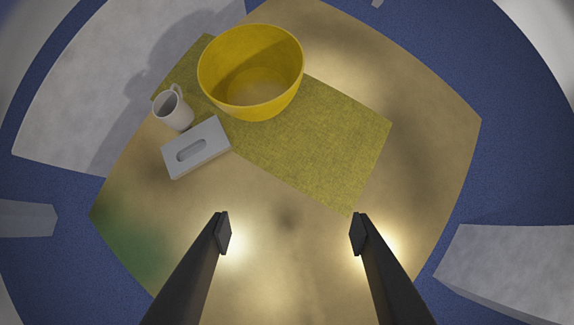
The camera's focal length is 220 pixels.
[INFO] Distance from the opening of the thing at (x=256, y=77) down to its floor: 136 mm
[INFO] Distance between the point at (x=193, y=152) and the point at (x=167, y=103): 145 mm
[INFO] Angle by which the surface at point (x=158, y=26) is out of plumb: 0 degrees
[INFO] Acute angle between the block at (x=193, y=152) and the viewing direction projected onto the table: 60 degrees
